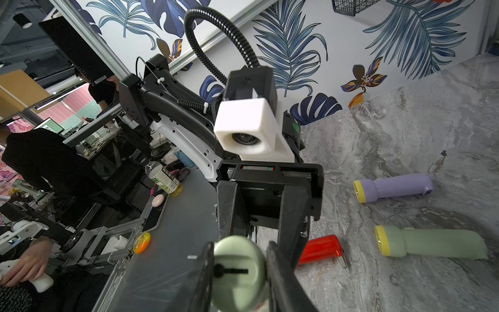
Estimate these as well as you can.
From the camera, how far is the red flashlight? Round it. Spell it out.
thirty-three centimetres

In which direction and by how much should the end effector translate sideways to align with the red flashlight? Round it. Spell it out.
right: fifteen centimetres

